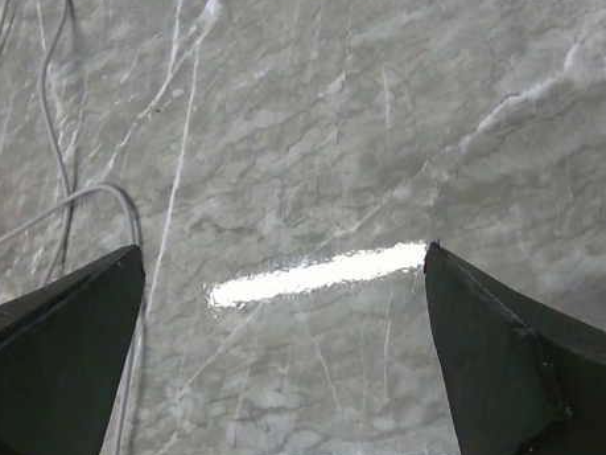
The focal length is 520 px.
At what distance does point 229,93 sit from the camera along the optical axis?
29.2 centimetres

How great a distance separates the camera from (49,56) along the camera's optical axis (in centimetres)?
37.5

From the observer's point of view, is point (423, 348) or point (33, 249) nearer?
point (423, 348)

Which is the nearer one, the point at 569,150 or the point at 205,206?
the point at 569,150

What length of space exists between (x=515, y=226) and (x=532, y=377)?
0.145 meters

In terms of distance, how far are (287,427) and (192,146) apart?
0.528 feet

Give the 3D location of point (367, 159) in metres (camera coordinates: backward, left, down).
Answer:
(-0.249, -0.031, -0.033)

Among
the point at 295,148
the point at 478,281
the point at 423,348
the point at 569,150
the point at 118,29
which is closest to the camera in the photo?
the point at 478,281

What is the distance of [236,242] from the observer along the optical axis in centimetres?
27.9

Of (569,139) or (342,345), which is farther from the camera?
(342,345)

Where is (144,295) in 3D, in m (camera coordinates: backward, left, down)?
(-0.305, 0.093, 0.039)

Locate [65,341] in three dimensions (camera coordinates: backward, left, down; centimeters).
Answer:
(-10.3, 4.7, 2.2)

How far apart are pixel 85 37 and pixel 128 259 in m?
0.284

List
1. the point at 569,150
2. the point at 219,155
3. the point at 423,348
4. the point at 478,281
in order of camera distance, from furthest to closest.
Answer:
the point at 219,155 → the point at 423,348 → the point at 569,150 → the point at 478,281

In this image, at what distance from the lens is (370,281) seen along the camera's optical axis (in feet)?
0.794

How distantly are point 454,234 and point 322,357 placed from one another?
0.084m

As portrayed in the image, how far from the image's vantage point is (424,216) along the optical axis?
233 mm

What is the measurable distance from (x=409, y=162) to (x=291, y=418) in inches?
5.27

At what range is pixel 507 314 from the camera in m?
0.096

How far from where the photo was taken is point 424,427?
0.224 meters

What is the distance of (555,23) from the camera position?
21.4 centimetres

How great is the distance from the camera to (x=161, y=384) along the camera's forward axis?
0.961ft

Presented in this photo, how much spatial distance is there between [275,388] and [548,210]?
5.90 inches
